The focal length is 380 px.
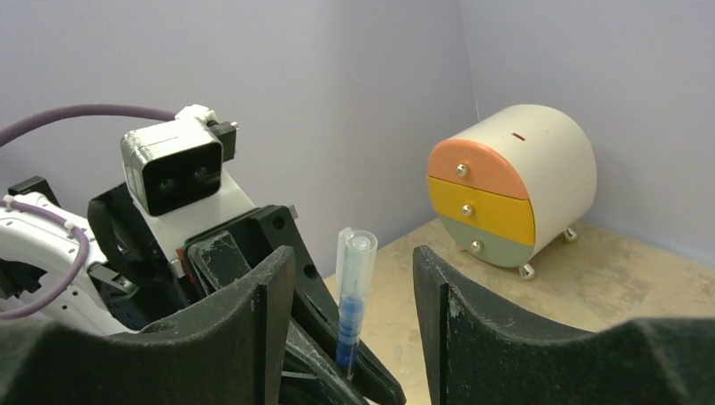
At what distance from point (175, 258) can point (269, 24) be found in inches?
23.87

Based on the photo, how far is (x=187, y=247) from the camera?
19.2cm

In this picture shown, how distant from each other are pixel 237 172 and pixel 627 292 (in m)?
0.690

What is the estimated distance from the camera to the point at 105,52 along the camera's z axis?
608mm

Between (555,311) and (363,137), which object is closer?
(555,311)

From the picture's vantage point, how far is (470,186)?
24.72 inches

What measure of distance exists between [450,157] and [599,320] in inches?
12.83

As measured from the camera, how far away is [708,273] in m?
0.547

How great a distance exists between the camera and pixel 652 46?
534mm

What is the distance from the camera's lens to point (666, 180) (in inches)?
23.13

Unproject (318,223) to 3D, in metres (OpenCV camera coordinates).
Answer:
(-0.086, 0.047, 0.846)

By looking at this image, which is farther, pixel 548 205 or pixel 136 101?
pixel 136 101

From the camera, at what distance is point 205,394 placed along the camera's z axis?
2.48 inches

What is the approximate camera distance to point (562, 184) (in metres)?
0.579

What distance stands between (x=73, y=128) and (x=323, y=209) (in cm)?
46.9

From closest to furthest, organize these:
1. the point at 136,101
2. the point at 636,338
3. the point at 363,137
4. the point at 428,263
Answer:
the point at 636,338 < the point at 428,263 < the point at 136,101 < the point at 363,137

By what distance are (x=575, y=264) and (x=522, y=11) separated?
46.3cm

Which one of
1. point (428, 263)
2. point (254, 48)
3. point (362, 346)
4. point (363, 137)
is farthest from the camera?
point (363, 137)

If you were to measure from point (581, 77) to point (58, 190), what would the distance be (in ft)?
2.960

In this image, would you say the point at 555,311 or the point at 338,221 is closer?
the point at 555,311

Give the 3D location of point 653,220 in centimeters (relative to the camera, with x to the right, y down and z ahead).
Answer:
(49.4, 2.9, 63.0)

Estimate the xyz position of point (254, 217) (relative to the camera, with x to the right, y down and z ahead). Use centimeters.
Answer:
(-5.6, 0.8, 21.0)

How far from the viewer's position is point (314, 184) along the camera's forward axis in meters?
0.816
